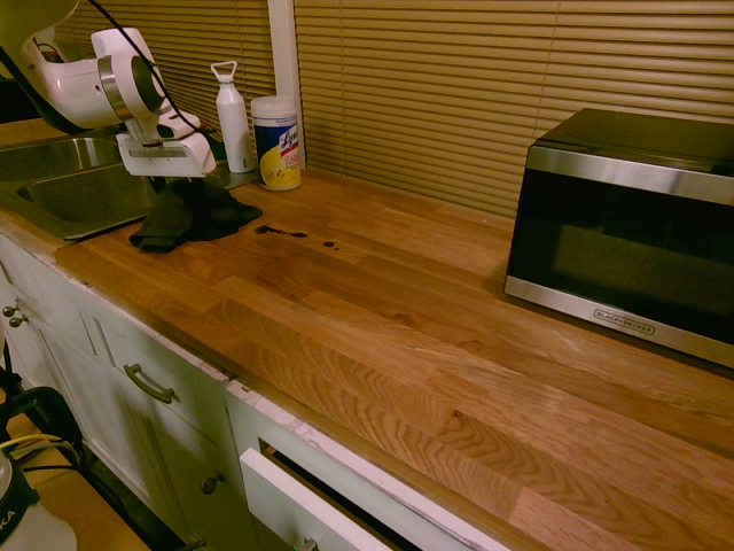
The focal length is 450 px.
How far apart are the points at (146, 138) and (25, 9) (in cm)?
31.5
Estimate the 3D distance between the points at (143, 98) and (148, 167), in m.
0.209
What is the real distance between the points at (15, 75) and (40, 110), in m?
0.069
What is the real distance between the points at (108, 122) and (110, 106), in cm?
3.4
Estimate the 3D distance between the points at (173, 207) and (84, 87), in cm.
31.0
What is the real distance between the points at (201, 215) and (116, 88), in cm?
28.5
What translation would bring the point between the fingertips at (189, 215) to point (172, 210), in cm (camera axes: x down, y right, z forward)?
-1.0, -3.8, 0.5
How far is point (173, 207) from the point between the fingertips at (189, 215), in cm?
4.1
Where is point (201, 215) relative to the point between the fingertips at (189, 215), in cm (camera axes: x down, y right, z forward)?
0.4, 3.5, -3.0
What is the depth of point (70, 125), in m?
0.690
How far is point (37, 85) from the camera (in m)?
0.619
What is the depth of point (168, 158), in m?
0.840
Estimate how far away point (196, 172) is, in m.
0.833
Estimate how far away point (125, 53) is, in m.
0.686
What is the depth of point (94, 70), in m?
0.665
